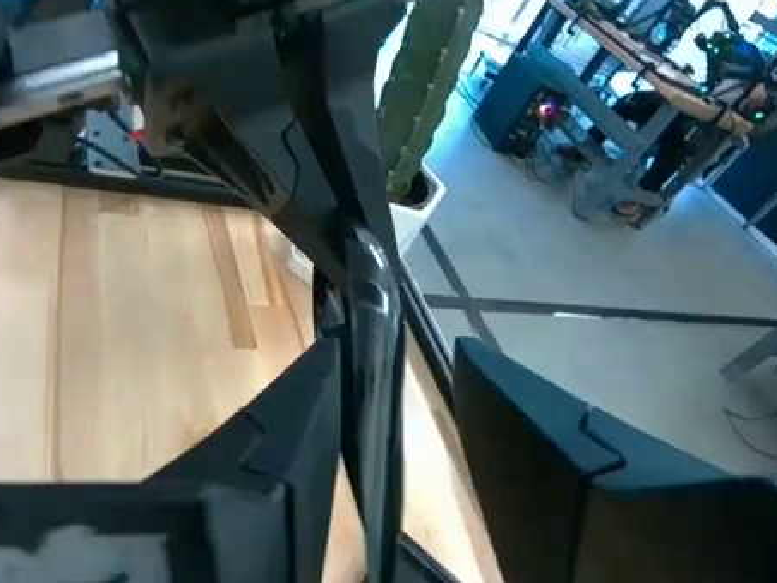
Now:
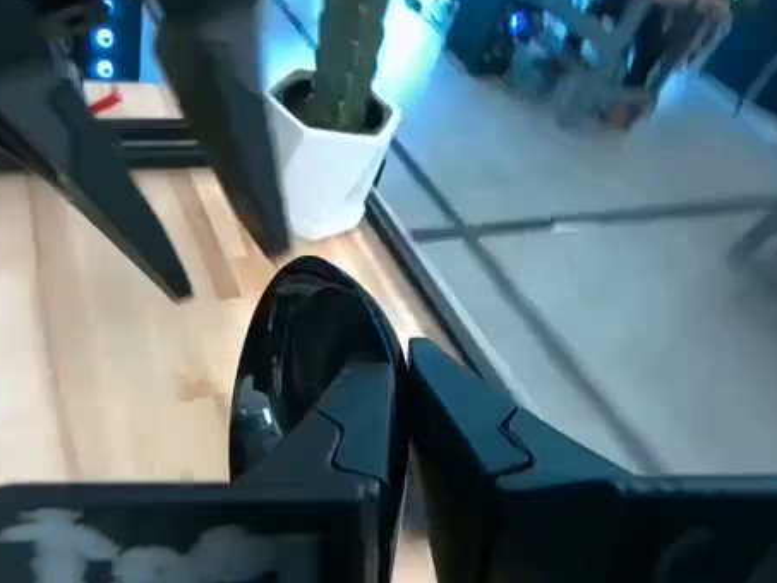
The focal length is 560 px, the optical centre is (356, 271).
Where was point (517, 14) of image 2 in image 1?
[547, 101]
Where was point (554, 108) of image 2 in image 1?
[570, 198]
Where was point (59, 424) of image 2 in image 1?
[51, 452]
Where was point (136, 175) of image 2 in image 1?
[172, 204]
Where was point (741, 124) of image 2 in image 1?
[748, 242]
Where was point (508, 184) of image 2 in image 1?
[516, 263]
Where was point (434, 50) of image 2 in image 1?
[463, 121]
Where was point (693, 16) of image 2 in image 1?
[715, 131]
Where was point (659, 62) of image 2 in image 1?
[677, 169]
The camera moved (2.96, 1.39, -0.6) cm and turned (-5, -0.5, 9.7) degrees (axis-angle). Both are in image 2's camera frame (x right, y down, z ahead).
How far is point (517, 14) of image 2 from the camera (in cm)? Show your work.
Match in image 1: (547, 101)
Lens distortion: small
With the camera's turn undone = (547, 101) rotated by (5, 0.5, -9.7) degrees = (522, 14)
Parallax in x = 522 − 517 = 5 px, too small to triangulate
Estimated depth ≈ 342.3 cm
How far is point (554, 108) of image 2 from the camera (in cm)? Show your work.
Match in image 1: (570, 198)
Lens distortion: small
With the camera's turn undone = (570, 198) rotated by (5, 0.5, -9.7) degrees = (560, 111)
Parallax in x = 560 − 554 = 6 px, too small to triangulate
Estimated depth ≈ 352.9 cm
